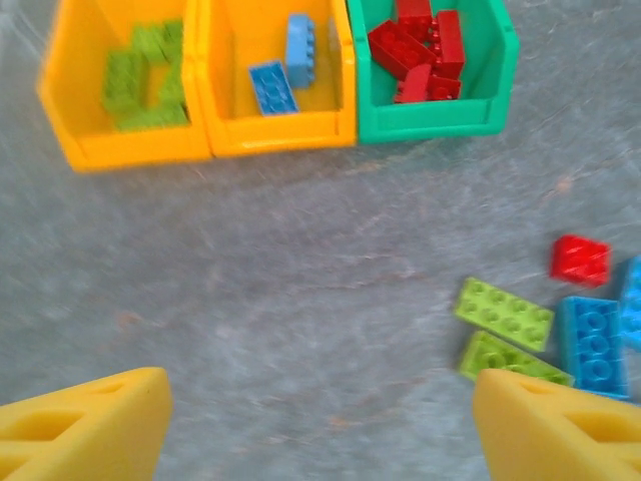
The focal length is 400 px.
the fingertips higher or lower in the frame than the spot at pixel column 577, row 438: higher
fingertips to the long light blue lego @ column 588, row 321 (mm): 264
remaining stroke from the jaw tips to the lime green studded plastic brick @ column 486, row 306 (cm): 17.4
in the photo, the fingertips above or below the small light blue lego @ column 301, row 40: below
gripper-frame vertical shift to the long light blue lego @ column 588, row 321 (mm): down by 98
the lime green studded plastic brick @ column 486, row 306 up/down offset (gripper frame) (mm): down by 98
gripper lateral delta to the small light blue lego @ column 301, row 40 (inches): left by 0.7
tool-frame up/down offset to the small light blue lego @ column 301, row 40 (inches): up by 3.2
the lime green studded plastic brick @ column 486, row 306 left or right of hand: right
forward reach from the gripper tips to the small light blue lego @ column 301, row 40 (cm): 33.5
